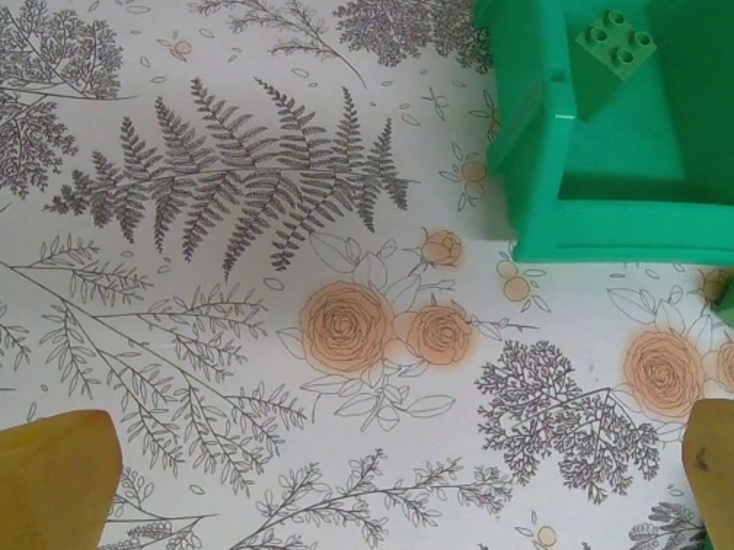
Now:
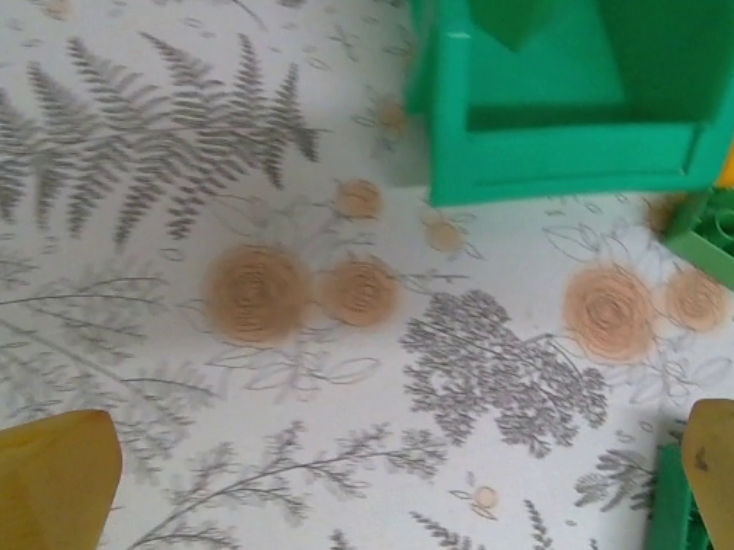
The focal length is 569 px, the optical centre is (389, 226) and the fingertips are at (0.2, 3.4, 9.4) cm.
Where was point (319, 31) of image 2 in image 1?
[413, 90]
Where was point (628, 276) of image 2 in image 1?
[682, 340]
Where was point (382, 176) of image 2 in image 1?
[464, 228]
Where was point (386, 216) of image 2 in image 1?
[466, 265]
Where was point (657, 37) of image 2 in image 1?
[723, 125]
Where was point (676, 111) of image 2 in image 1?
out of view
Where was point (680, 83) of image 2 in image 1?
out of view
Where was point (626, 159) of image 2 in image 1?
[693, 234]
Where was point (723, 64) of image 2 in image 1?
out of view
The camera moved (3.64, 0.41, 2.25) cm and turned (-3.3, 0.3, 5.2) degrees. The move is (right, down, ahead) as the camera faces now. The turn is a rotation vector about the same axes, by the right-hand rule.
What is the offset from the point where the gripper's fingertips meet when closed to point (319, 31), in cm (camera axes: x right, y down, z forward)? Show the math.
Same point in image 1: (413, 90)
Lens distortion: small
Corrected for the turn = (413, 90) rotated by (3.3, -0.3, -5.2) degrees = (396, 53)
Disparity in x = 396 - 319 = 77 px
Pixels from centre = 396 - 389 = 7 px
Depth = (focal length * move right - pixels from centre * move ahead) / disparity = (569 * 3.64 - 7 * 2.25) / 77 = (2071.16 - 15.75) / 77 = 2055.41 / 77 = 26.7 cm
Right of the camera = (x - centre x) * depth / focal length = (319 - 389) * 26.7 / 569 = -3.3 cm
Down from the camera = (y - centre y) * depth / focal length = (31 - 226) * 26.7 / 569 = -9.2 cm
Offset = (right, down, depth) - fingertips = (-3.3, -9.2, 26.7) - (0.2, 3.4, 9.4) = (-3.5, -12.6, 17.3) cm
Between the fingers? no
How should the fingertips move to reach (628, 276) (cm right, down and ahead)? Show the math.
Same point in image 1: (682, 340)
Lens distortion: small
Corrected for the turn = (682, 340) rotated by (3.3, -0.3, -5.2) degrees = (683, 280)
Disparity in x = 683 - 628 = 55 px
Pixels from centre = 683 - 389 = 294 px
Depth = (focal length * move right - pixels from centre * move ahead) / disparity = (569 * 3.64 - 294 * 2.25) / 55 = (2071.16 - 661.5) / 55 = 1409.66 / 55 = 25.6 cm
Right of the camera = (x - centre x) * depth / focal length = (628 - 389) * 25.6 / 569 = 10.8 cm
Down from the camera = (y - centre y) * depth / focal length = (276 - 226) * 25.6 / 569 = 2.2 cm
Offset = (right, down, depth) - fingertips = (10.8, 2.2, 25.6) - (0.2, 3.4, 9.4) = (10.6, -1.2, 16.2) cm
Between the fingers? no
